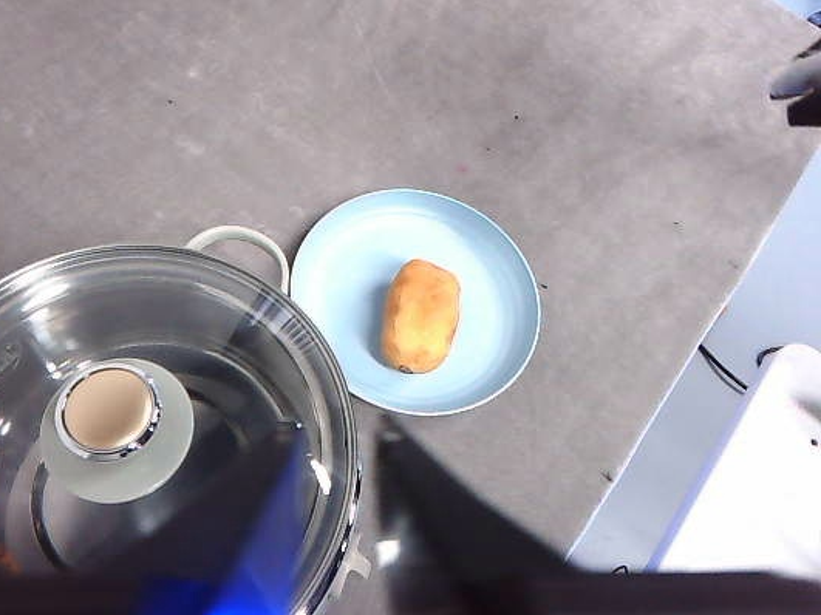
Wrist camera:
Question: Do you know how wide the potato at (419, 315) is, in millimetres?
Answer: The potato at (419, 315) has a width of 57 mm.

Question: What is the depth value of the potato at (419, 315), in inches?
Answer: The potato at (419, 315) lies at roughly 20 in from the camera.

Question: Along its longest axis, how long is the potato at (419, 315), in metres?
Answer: The longest side of the potato at (419, 315) is approximately 0.09 m.

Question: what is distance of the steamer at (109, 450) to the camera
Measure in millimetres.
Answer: The distance from the camera to the steamer at (109, 450) is 313 mm.

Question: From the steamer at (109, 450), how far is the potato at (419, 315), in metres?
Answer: The steamer at (109, 450) and the potato at (419, 315) are 0.26 m apart.

